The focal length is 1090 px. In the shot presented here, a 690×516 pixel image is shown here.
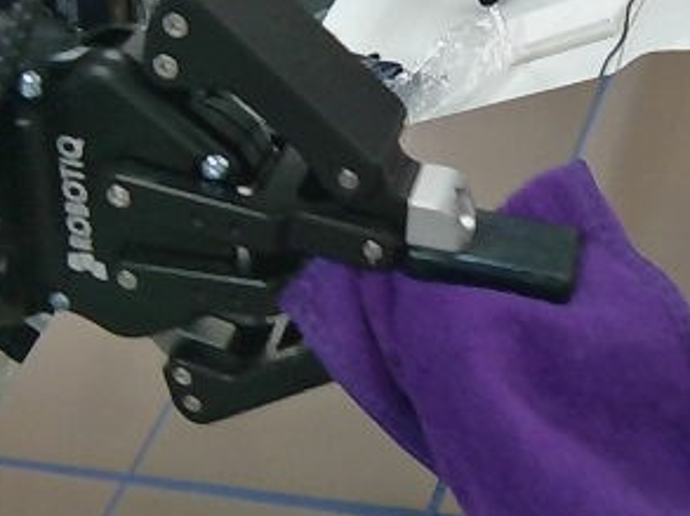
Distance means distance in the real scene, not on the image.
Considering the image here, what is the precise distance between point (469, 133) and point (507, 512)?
78.2cm

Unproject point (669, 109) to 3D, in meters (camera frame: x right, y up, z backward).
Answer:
(0.243, 0.111, -0.800)

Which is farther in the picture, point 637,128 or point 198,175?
point 637,128

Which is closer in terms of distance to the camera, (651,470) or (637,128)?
(651,470)

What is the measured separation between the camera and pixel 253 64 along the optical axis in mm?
204

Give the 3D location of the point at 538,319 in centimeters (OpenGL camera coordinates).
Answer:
(4.0, -1.3, -22.3)

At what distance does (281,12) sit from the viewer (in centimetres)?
21.3

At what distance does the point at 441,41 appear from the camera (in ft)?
4.398

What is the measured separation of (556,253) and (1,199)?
116mm

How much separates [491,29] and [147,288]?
1.108m

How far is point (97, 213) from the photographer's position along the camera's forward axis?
9.09 inches

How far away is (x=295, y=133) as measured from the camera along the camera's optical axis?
0.690 feet

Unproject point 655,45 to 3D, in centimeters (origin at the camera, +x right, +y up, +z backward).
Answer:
(30.5, 20.8, -104.7)

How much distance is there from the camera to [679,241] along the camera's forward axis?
28.04 inches

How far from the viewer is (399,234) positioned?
0.715ft

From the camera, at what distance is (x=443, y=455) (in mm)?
233

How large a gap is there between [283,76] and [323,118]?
0.036ft

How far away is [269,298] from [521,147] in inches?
27.88

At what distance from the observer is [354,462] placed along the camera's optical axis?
811 millimetres

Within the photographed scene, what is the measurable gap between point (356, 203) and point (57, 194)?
6.5 centimetres
